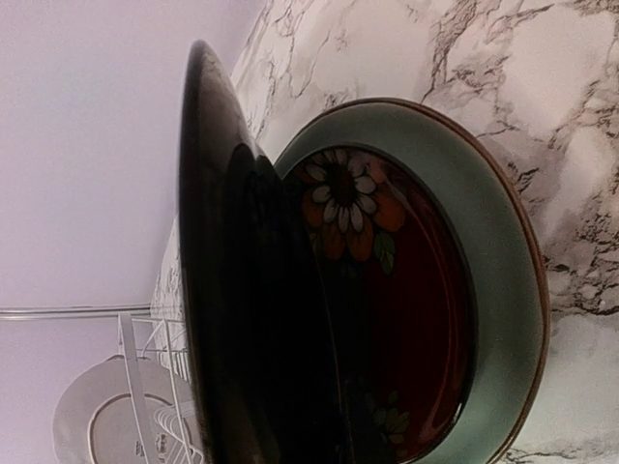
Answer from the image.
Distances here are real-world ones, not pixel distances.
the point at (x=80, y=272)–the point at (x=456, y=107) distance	84.3 cm
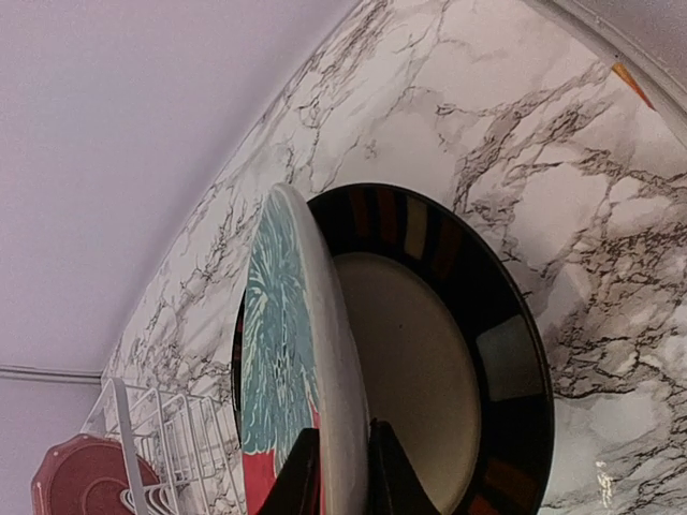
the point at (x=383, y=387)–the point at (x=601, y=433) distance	10.7 cm
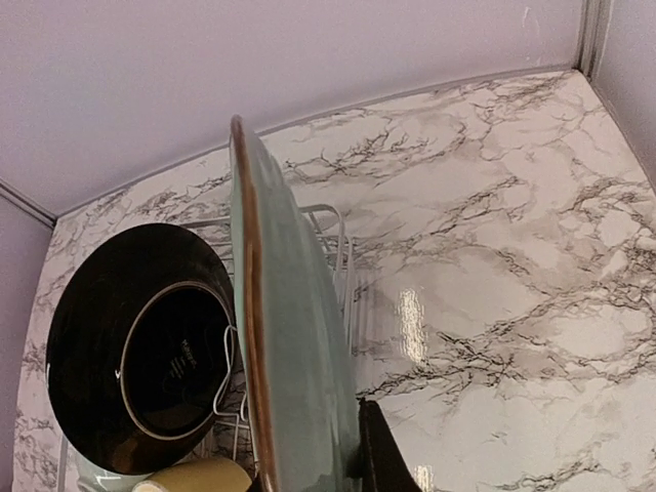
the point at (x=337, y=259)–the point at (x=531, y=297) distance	21.0 cm
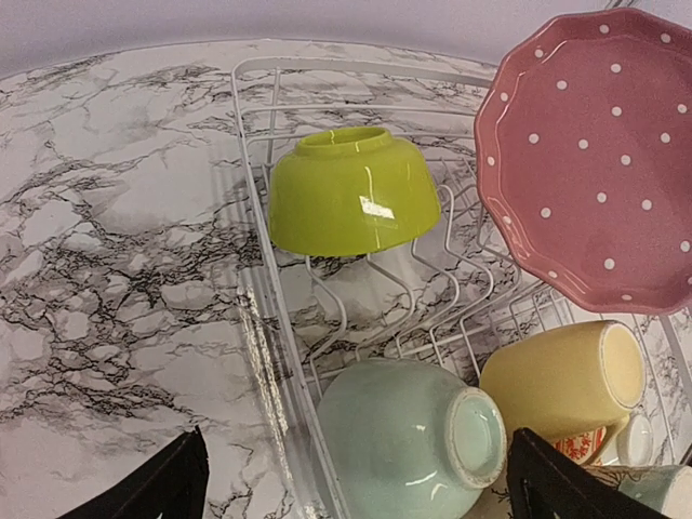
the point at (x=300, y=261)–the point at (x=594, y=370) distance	21.8 cm
